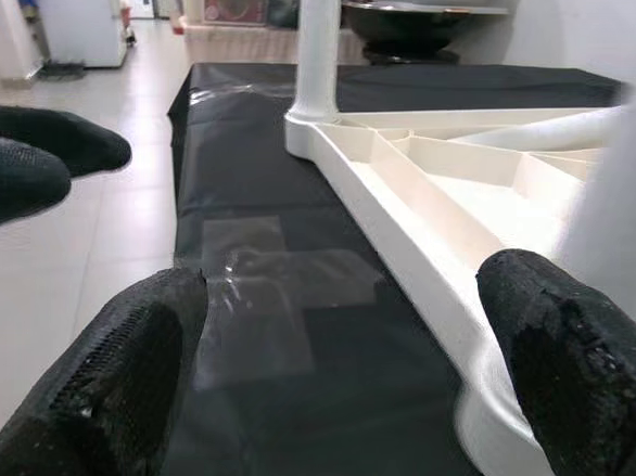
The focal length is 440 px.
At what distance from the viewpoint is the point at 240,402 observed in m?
0.191

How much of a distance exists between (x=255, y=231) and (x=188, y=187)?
9.4 cm

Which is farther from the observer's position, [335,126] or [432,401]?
[335,126]

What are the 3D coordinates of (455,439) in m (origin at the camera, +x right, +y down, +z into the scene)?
(0.054, 0.080, 0.177)

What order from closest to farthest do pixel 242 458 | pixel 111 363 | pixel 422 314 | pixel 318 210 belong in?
pixel 111 363 < pixel 242 458 < pixel 422 314 < pixel 318 210

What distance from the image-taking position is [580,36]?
0.860 meters

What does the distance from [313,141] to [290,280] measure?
0.192 metres

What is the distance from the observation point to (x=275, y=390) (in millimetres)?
197

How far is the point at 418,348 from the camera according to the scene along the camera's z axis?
218 mm

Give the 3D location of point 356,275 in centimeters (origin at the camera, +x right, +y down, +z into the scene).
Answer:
(2.3, 2.3, 26.8)

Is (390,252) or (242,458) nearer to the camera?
(242,458)

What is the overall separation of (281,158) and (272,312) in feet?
0.718

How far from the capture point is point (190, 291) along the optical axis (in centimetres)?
9.0

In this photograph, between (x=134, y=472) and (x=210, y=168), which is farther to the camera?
(x=210, y=168)

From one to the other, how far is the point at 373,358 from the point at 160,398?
0.500 feet

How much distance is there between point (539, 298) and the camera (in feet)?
0.255

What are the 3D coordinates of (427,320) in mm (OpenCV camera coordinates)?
(57, 43, 231)

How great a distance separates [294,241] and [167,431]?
0.229 m

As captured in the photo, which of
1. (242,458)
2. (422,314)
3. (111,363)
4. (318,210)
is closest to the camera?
(111,363)

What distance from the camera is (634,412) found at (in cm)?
6.6

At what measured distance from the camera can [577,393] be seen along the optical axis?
0.223ft

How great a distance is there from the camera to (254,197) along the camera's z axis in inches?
14.22
